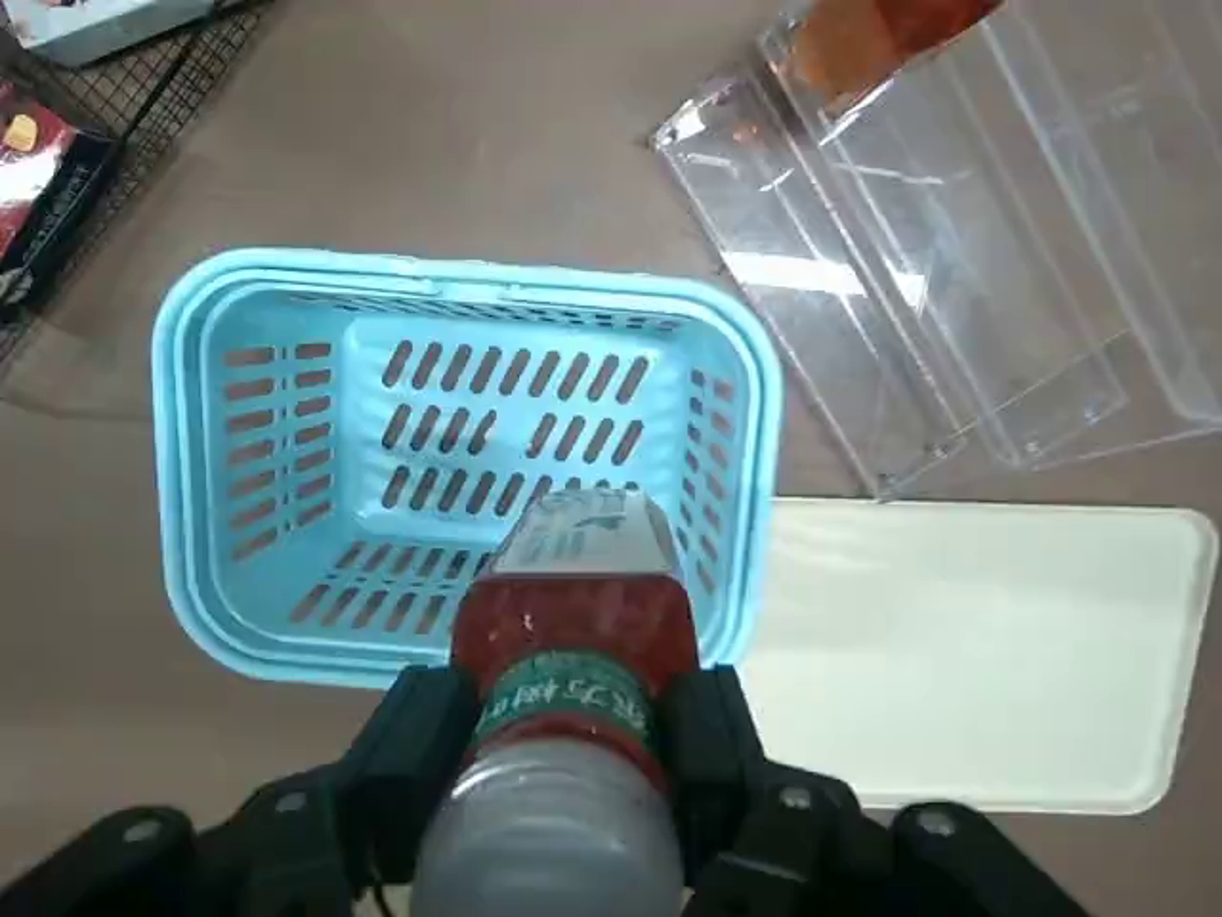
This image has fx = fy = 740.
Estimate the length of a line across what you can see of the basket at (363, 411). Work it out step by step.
Real span ≈ 32.0 cm
Edges: (158, 456), (770, 498)
Span in pixels = √((770 − 158)² + (498 − 456)²) = 613 px
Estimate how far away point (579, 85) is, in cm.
51.2
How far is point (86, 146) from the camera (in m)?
0.475
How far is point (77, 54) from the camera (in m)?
0.490
